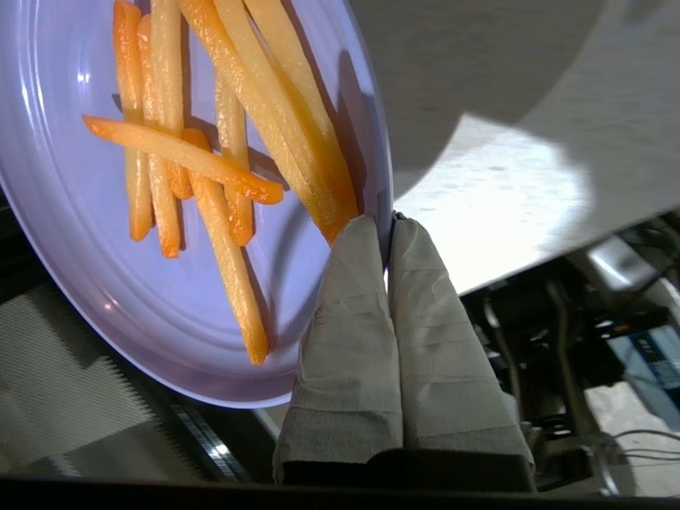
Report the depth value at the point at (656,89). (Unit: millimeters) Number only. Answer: 152
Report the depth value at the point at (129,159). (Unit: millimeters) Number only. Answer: 171
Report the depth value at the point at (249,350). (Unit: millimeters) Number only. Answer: 168
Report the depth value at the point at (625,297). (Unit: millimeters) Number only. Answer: 793
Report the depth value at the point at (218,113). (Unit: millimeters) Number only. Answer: 153
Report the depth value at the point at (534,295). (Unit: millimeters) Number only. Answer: 926
